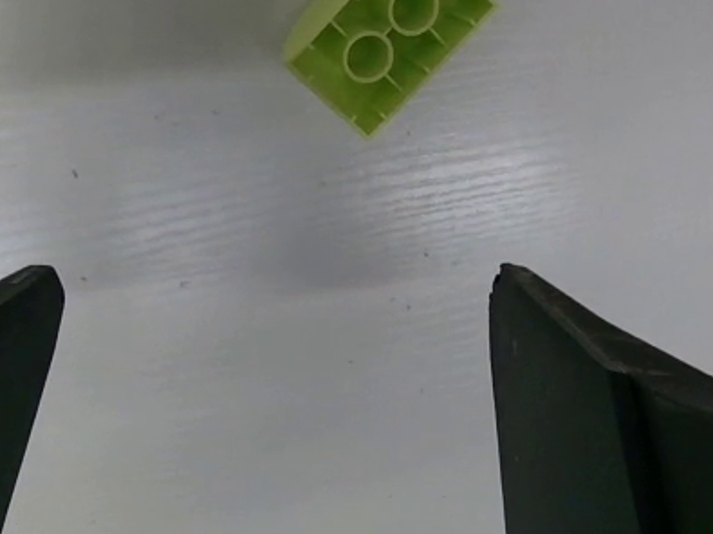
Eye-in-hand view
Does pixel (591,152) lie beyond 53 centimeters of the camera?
No.
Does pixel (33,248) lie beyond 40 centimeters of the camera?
No.
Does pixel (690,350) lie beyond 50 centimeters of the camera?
No.
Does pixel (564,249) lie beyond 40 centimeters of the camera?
No.
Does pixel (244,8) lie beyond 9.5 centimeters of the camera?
Yes.
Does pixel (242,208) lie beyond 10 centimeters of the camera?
Yes.
